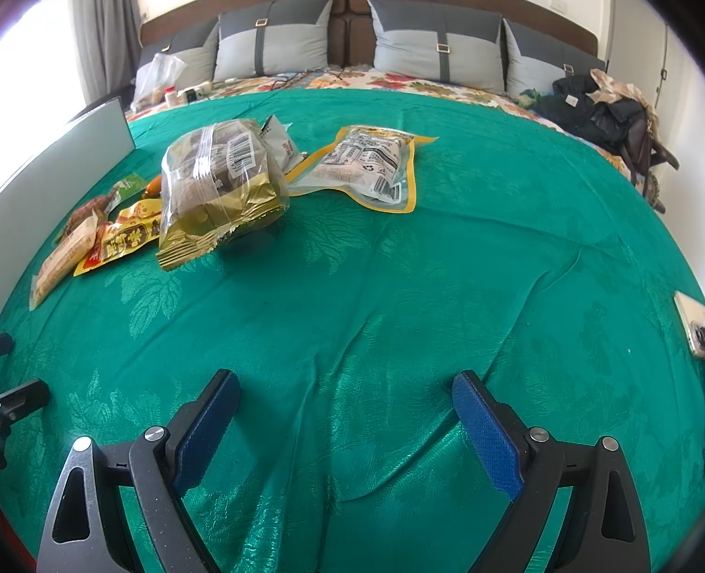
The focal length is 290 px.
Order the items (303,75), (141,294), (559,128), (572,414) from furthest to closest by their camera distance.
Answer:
1. (303,75)
2. (559,128)
3. (141,294)
4. (572,414)

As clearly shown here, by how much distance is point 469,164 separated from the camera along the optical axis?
24.1cm

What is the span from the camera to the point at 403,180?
180mm

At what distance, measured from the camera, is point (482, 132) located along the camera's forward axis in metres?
0.308

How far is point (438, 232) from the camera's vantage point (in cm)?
17.5

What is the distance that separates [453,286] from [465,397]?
0.066 meters

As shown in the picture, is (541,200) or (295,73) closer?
(541,200)

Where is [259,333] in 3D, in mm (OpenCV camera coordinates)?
(-43, 22, 128)

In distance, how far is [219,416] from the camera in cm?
8.5

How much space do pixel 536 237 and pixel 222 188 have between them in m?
0.205

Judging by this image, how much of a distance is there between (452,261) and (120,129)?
47.9cm

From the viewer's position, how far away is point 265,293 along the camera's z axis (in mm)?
143

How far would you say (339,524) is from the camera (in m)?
0.077

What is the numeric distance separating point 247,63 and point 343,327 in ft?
4.399

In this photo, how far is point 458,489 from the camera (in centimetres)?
8.5

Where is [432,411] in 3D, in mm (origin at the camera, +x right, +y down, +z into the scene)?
(33, 51, 106)

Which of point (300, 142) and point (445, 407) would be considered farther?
point (300, 142)

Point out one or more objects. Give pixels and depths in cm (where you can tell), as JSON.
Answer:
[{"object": "phone", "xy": [694, 328]}, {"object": "yellow pouch", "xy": [123, 235], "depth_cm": 16.0}, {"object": "dark bag", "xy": [606, 114]}, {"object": "gold bag", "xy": [216, 179], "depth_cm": 11.9}, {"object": "yellow-edged white pouch", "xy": [374, 161], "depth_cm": 18.9}]
